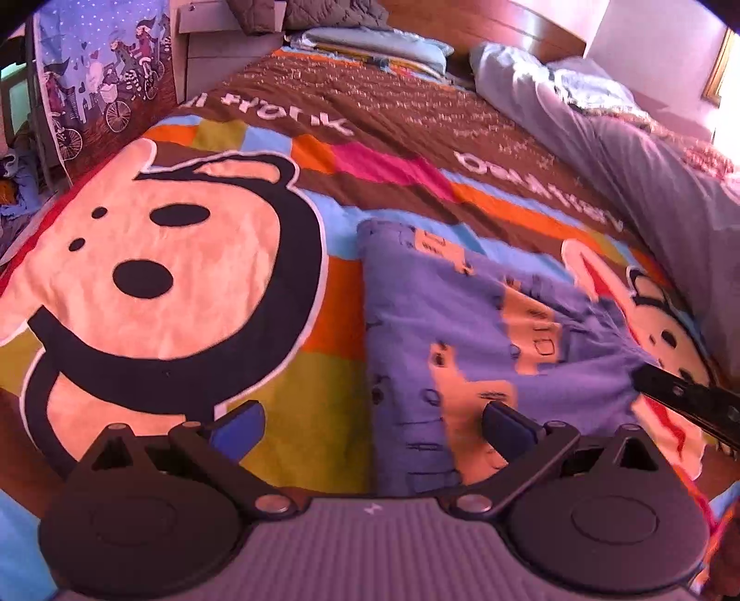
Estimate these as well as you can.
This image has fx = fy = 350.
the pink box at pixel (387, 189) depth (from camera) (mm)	can't see any pink box
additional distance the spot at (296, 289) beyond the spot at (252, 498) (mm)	149
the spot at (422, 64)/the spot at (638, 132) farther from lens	spot at (422, 64)
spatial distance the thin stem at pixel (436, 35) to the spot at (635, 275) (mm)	not in the image
